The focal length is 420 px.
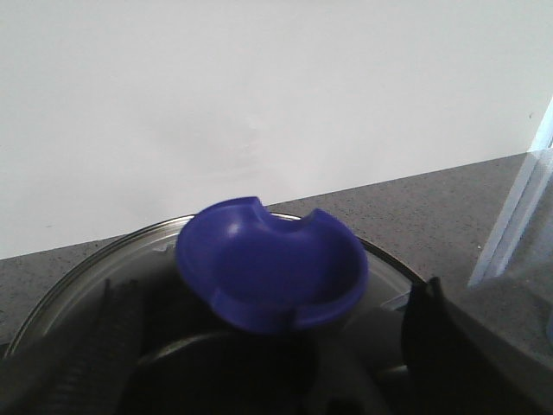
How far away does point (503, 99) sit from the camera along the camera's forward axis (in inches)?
23.47

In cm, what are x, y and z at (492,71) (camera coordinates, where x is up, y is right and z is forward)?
(15.3, 27.7, 55.4)

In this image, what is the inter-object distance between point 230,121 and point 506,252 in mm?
330

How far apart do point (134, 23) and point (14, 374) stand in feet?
1.054

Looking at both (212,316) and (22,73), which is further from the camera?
(22,73)

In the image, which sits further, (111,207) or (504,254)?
(504,254)

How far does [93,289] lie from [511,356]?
160 mm

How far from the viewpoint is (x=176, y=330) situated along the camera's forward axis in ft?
0.592

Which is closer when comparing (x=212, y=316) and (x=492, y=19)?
(x=212, y=316)

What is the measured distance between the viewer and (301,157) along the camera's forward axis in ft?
1.600

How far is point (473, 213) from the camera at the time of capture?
523 mm

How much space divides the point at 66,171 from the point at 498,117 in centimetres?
55.9

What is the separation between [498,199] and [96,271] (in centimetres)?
51.7

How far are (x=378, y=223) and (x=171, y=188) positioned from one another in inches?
9.17

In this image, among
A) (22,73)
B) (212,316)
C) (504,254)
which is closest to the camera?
(212,316)

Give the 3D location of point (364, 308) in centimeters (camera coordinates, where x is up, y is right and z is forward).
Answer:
(-5.3, 4.0, 19.4)

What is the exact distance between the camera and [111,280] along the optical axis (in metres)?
0.186

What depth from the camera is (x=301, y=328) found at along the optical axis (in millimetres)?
114

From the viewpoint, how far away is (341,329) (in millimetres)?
183

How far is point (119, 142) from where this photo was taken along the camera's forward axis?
14.94 inches

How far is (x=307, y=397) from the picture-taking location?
0.098 m

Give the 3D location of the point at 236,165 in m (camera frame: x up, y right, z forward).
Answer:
(0.026, -0.043, 0.452)

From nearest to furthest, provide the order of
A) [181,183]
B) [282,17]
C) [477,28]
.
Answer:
[282,17] → [181,183] → [477,28]
